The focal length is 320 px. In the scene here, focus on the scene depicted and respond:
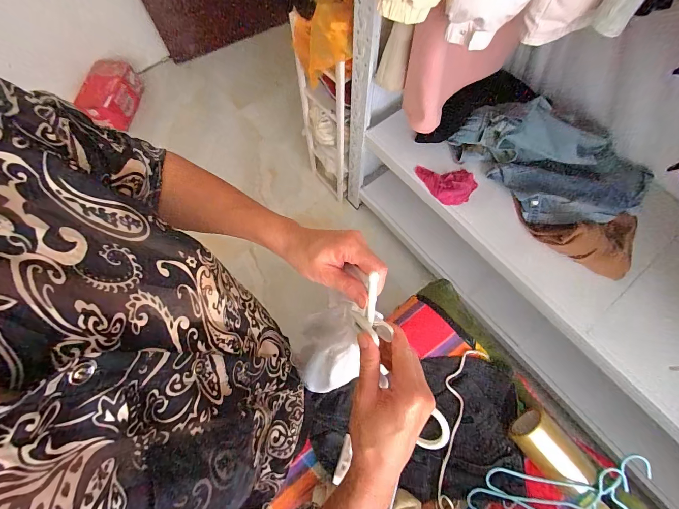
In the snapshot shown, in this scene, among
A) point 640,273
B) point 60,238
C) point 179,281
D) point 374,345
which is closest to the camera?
point 60,238

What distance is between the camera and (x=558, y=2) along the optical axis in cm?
55.9

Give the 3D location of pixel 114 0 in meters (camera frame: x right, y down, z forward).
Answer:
(-1.101, -1.242, 1.563)

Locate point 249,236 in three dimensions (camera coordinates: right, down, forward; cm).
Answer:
(-11.1, -2.2, 39.5)

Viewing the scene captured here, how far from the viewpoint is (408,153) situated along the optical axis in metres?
1.087

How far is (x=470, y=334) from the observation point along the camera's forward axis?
0.853 m

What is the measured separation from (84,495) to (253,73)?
6.940 ft

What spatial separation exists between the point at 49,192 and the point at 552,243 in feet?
3.541

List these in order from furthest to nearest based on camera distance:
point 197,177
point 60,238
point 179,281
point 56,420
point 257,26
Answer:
point 257,26
point 197,177
point 179,281
point 60,238
point 56,420

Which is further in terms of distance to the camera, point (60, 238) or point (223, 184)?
point (223, 184)

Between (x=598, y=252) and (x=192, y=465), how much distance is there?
1.112 m

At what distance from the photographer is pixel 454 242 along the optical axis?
5.202 feet

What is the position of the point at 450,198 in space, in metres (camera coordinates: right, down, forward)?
(0.354, -0.179, 1.020)

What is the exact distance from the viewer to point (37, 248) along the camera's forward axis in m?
0.188

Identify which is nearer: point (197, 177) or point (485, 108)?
point (197, 177)

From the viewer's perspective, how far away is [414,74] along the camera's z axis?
877 mm

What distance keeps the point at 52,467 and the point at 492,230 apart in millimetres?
1133

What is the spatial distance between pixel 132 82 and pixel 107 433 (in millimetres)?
2078

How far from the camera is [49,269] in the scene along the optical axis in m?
0.183

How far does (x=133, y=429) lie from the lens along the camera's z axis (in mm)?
195

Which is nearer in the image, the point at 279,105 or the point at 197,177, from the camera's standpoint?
the point at 197,177

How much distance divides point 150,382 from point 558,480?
874mm

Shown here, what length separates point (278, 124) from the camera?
1.807 metres
